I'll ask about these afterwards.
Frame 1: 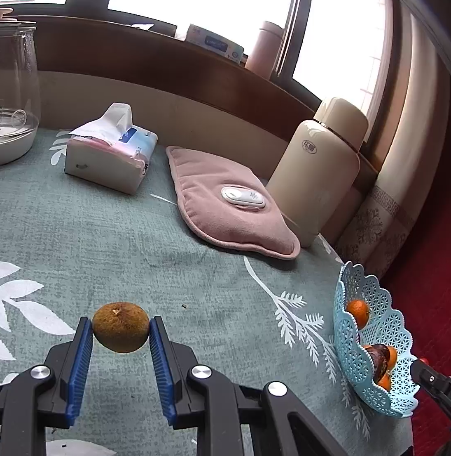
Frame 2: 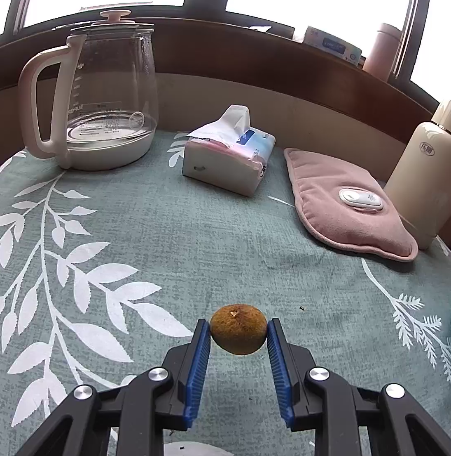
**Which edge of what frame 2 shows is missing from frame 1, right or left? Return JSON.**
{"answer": "left"}

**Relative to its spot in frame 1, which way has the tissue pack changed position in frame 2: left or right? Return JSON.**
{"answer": "right"}

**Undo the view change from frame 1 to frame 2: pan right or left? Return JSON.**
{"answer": "right"}

